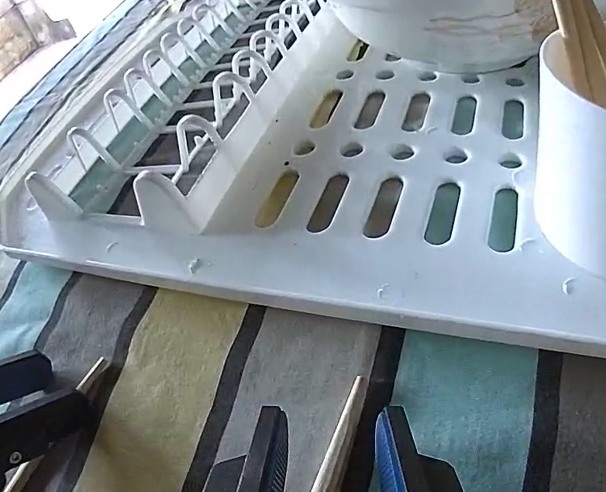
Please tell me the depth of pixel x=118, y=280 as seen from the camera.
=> 20.3 cm
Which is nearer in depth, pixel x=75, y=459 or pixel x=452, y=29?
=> Pixel x=75, y=459
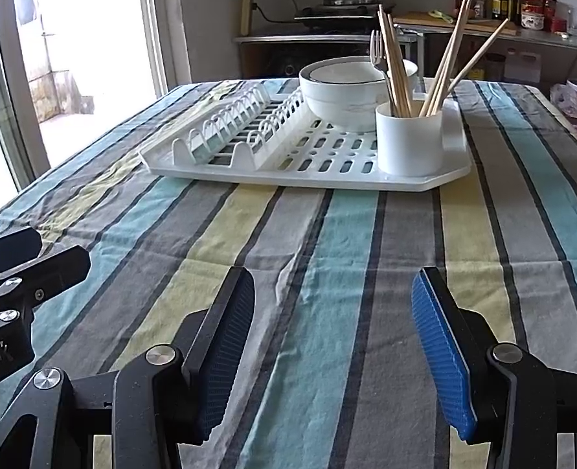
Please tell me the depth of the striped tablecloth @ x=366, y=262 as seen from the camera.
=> 29.9 cm
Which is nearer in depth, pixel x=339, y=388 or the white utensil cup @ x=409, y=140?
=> Pixel x=339, y=388
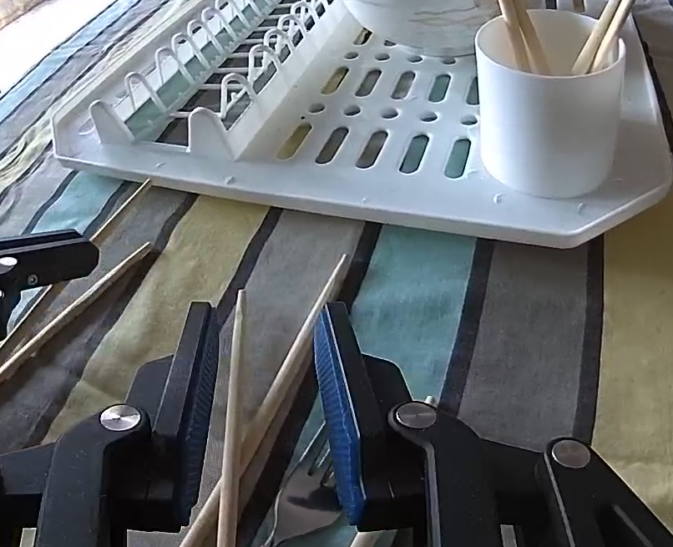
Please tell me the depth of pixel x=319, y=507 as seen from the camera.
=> 16.3 cm
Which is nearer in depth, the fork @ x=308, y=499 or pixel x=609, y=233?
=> The fork @ x=308, y=499
